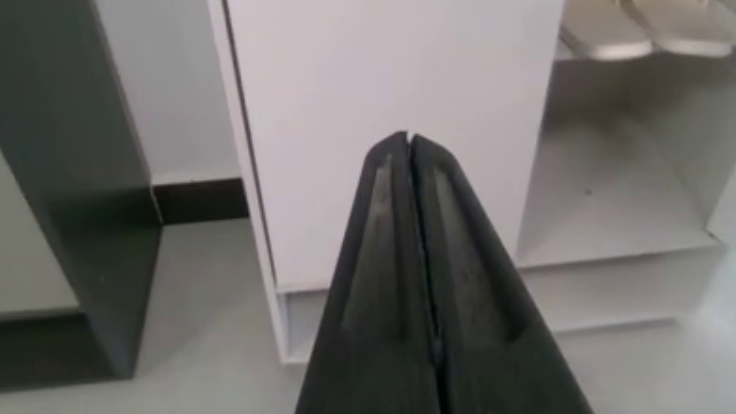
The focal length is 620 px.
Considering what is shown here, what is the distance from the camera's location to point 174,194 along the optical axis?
2.705ft

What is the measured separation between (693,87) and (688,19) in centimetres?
13.6

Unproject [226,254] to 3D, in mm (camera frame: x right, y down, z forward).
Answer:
(-185, 63, 808)

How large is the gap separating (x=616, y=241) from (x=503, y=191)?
181 mm

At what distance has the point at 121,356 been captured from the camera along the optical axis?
0.652 metres

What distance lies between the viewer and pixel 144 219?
0.772 metres

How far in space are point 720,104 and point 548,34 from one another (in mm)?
282

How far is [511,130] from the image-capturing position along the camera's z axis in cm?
49.9

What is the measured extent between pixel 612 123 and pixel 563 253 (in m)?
0.230

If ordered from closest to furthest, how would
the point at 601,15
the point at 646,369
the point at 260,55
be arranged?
the point at 260,55 → the point at 601,15 → the point at 646,369

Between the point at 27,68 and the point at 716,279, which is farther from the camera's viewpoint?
the point at 716,279

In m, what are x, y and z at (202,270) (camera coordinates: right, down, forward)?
(-0.212, 0.081, 0.791)

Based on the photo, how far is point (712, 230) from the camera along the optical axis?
64.0cm

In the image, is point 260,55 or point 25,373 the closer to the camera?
point 260,55

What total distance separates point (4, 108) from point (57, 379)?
1.086ft

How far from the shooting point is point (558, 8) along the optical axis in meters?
0.431

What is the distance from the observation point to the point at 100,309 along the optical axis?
0.607m

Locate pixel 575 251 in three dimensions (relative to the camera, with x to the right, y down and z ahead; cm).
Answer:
(21.3, 4.5, 63.9)

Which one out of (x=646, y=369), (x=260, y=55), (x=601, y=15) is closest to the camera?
(x=260, y=55)

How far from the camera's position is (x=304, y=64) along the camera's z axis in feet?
1.443

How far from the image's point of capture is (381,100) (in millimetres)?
467

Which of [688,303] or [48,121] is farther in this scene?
[688,303]

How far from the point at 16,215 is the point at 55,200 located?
3.5 cm
